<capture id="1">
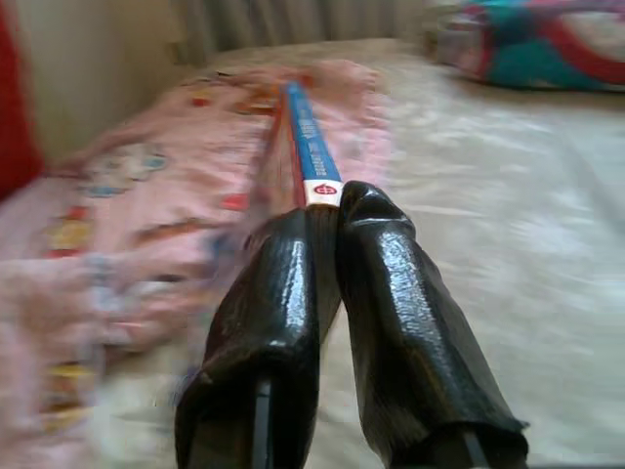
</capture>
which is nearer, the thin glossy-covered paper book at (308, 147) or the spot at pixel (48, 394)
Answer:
thin glossy-covered paper book at (308, 147)
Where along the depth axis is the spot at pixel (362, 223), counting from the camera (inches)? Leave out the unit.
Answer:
3.1
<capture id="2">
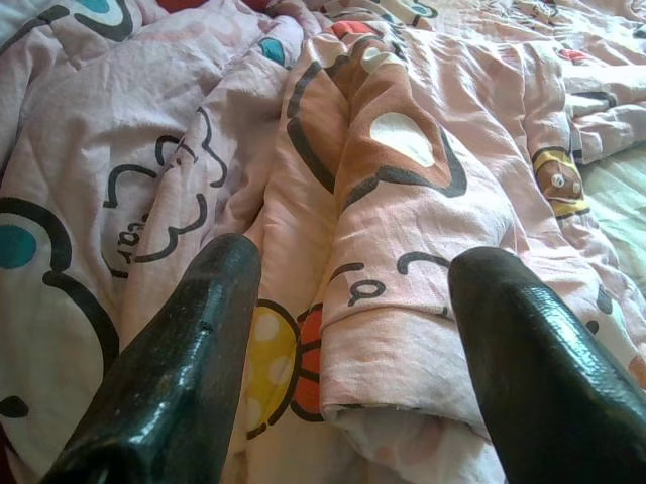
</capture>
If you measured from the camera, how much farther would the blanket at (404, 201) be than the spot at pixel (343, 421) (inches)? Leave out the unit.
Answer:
2.1
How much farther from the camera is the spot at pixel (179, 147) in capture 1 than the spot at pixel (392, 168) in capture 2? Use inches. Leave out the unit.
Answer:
24.4
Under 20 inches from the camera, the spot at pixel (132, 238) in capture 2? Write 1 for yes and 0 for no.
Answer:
1
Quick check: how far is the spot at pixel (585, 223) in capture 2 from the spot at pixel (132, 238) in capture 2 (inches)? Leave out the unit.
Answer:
13.7
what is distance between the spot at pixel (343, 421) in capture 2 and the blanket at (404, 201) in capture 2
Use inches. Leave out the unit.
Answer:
4.2
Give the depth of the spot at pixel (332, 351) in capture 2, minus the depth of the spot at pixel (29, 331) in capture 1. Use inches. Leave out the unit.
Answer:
-10.8
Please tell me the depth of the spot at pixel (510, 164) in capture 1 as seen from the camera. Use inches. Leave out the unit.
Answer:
26.6
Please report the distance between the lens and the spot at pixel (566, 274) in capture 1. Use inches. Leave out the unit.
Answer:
19.2
